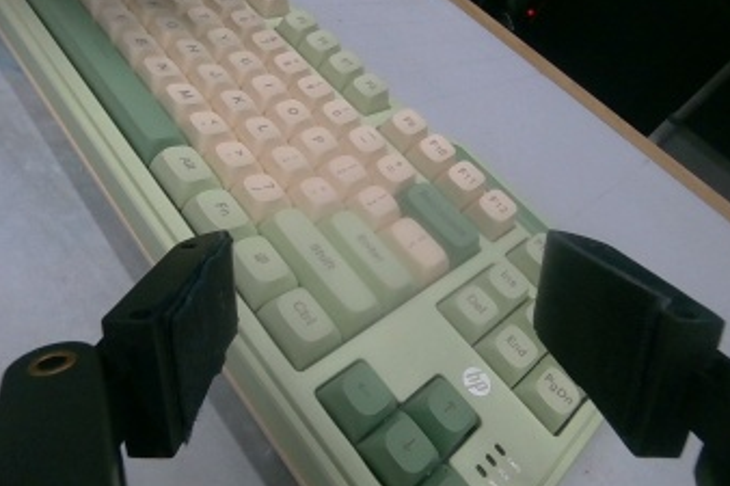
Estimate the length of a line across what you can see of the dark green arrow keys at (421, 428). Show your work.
Physical size ~ 3.5 cm
Endpoints: (369, 468), (461, 399)
Size in pixels = sqrt((461 - 369)**2 + (468 - 399)**2) = 115 px
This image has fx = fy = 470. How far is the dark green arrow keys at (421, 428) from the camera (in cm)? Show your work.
Depth = focal length * physical size / size in pixels = 470 * 3.5 / 115 = 14.3 cm
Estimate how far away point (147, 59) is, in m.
0.19
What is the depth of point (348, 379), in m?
0.14
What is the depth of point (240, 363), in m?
0.14
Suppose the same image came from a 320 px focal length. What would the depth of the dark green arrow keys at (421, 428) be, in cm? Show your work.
Depth = focal length * physical size / size in pixels = 320 * 3.5 / 115 = 9.7 cm
